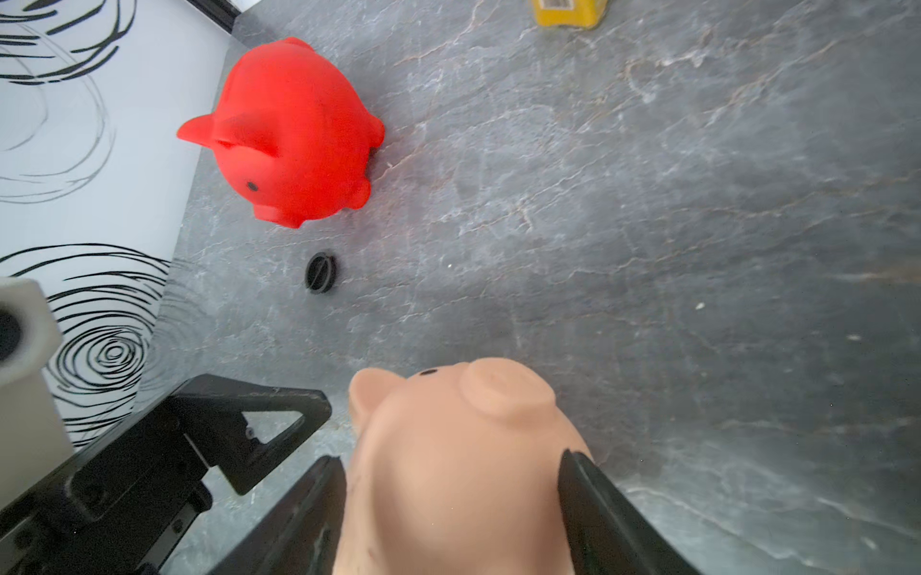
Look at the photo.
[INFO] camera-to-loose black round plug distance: 284 mm
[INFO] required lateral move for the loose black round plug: left
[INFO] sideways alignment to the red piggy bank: 100 mm left
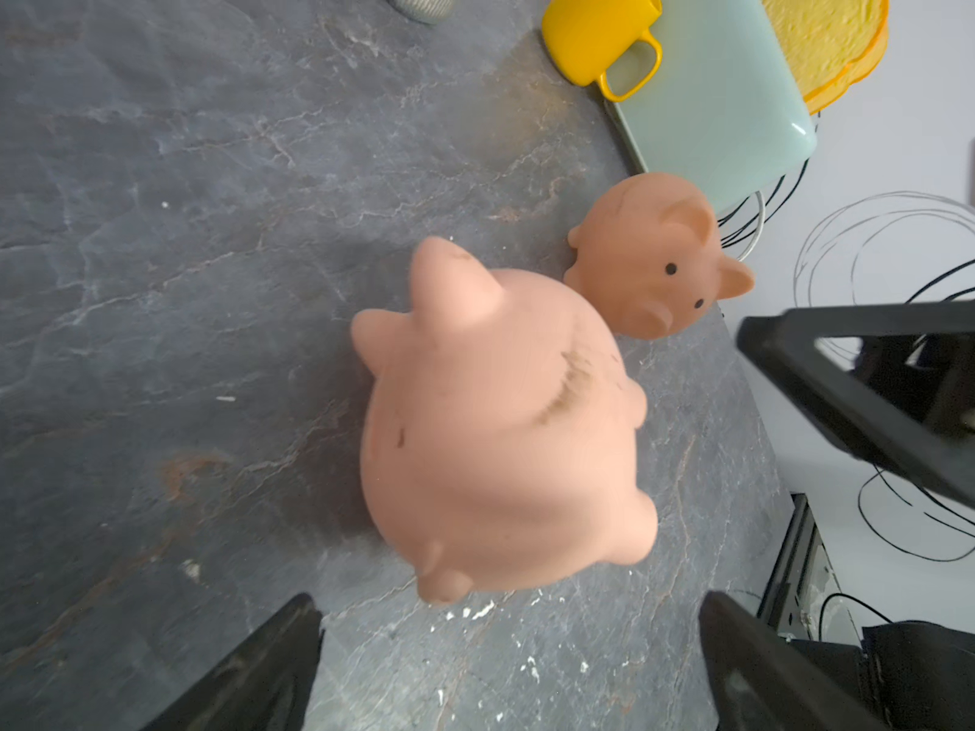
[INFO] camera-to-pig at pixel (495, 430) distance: 111 mm
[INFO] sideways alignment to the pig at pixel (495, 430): 3 mm left
